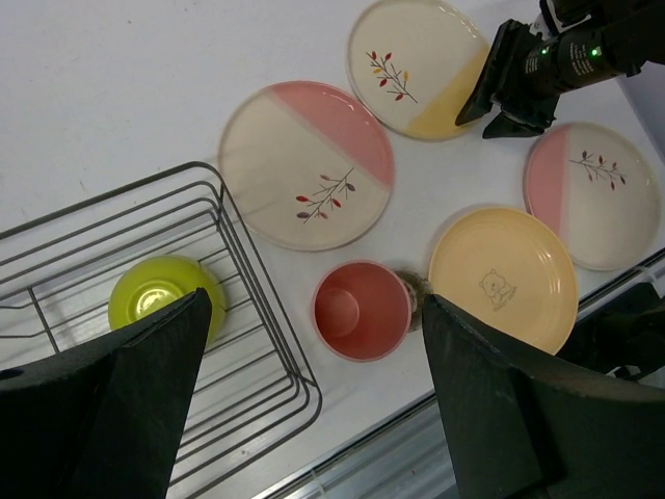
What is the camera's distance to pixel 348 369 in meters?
0.463

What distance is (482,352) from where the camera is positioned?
0.091m

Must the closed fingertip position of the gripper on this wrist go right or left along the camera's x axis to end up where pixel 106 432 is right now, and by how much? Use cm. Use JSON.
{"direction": "left", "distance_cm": 4.0}

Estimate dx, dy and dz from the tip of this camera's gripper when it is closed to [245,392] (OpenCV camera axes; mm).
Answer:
(-87, 134, 290)

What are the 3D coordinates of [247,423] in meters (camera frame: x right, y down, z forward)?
(-0.089, 0.184, 0.434)

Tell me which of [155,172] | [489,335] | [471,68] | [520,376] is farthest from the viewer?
[471,68]

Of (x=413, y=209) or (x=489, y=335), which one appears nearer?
(x=489, y=335)

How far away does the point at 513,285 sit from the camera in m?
0.512

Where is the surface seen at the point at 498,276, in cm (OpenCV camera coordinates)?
(21.0, 3.0, 51.0)

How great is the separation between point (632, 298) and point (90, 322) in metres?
0.662

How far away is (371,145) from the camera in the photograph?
1.658 ft

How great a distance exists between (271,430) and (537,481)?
411 millimetres

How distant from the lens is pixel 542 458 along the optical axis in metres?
0.066

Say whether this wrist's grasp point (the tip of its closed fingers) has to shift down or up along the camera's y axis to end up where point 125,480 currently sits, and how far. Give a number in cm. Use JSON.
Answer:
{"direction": "down", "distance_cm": 3.4}

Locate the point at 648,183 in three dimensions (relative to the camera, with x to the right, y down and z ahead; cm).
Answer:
(45.4, -9.8, 57.4)

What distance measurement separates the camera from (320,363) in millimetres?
459

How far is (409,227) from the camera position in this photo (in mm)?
504

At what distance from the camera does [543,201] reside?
0.537 meters

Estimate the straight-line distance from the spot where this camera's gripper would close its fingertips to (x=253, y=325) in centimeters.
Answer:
31.9

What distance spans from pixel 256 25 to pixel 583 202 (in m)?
0.492

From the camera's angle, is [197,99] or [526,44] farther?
[197,99]

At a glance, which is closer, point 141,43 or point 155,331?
point 155,331

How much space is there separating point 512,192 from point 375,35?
276 millimetres

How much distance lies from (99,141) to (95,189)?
5.6 centimetres

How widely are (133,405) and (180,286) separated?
29.3cm

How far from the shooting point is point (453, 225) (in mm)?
485

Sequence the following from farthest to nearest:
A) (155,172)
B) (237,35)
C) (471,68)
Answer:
1. (471,68)
2. (237,35)
3. (155,172)
